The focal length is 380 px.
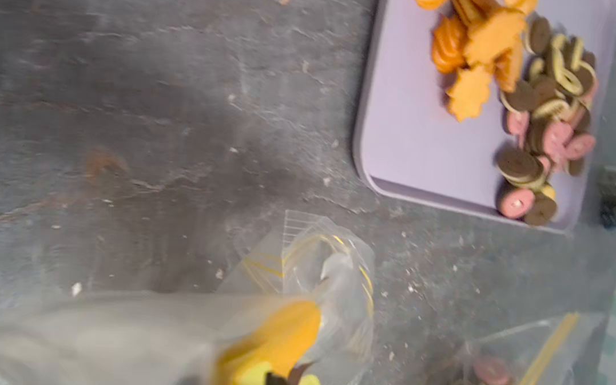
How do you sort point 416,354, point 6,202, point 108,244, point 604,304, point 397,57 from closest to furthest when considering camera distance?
1. point 6,202
2. point 108,244
3. point 397,57
4. point 416,354
5. point 604,304

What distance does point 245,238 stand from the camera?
0.230m

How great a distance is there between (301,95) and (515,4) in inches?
9.74

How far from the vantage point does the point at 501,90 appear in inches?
15.39

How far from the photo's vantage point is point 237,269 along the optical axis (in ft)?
0.750

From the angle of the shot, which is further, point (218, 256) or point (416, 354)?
point (416, 354)

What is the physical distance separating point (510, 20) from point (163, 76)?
251mm

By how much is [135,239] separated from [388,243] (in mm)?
203

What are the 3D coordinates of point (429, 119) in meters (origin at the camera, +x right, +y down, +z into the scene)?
(0.091, -0.055, 0.329)

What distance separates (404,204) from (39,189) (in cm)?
26.1

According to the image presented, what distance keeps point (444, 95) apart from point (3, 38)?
30.8cm

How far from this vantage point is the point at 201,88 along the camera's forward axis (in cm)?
19.7

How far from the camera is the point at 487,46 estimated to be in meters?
0.315

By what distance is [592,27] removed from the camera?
510 millimetres

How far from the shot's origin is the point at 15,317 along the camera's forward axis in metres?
0.151

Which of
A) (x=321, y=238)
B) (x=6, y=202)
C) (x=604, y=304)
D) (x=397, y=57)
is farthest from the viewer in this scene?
(x=604, y=304)

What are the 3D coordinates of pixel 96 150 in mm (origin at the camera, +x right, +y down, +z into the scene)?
(-100, -19, 165)

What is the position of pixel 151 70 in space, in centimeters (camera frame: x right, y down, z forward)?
(-7.8, -5.7, 17.8)

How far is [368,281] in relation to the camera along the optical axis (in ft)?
1.015

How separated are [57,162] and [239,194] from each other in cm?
10.0

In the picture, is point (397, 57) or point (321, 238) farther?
point (397, 57)

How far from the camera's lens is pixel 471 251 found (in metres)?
0.407

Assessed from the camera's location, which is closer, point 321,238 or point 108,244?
point 108,244
